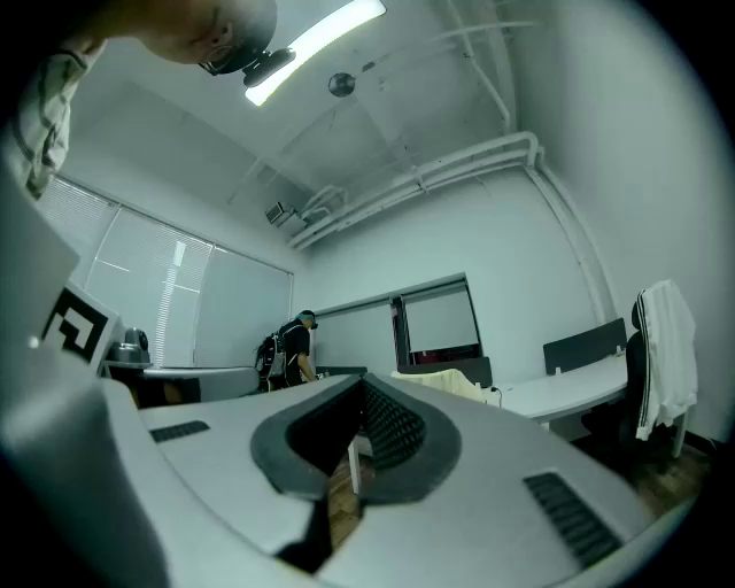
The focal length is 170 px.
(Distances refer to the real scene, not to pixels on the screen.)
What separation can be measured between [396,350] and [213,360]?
6.358 feet

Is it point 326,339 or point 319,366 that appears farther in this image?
point 326,339

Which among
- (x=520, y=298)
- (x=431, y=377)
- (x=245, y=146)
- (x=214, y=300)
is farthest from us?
(x=245, y=146)

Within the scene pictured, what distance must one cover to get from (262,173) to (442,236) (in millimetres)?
2735

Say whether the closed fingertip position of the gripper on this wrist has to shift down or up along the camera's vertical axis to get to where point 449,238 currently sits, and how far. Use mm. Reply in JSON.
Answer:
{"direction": "up", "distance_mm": 576}

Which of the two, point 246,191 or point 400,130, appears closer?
point 400,130

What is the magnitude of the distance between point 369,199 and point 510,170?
1659mm

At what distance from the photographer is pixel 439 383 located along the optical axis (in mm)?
592

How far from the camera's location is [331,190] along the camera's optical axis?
2.085m

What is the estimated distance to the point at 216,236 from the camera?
1.621 m

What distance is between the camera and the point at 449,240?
63.58 inches

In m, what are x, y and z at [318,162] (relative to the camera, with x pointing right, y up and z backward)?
(-0.672, 1.800, -2.085)

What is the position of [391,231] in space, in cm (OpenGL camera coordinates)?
(30.1, 71.7, -205.1)

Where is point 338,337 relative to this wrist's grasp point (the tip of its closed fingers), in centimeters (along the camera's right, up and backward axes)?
(-36.6, -57.1, -213.2)

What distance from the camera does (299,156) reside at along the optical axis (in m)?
1.975

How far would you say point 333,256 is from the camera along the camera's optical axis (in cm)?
251.6

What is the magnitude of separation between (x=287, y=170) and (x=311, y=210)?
810mm

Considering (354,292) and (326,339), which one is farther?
(326,339)

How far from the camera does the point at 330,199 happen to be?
6.921 feet

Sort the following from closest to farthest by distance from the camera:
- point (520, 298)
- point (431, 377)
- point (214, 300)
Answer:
point (431, 377) < point (520, 298) < point (214, 300)

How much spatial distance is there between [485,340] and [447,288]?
64.1cm

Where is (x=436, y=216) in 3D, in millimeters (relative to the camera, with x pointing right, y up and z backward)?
(777, 810, -1754)

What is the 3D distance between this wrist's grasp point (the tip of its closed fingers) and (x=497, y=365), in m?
1.552

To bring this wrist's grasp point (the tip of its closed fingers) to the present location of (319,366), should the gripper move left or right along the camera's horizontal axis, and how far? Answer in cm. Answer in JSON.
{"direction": "left", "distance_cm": 57.0}

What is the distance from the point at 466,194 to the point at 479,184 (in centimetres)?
20.5

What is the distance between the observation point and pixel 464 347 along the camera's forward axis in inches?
59.15

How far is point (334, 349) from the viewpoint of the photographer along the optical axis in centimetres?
221.2
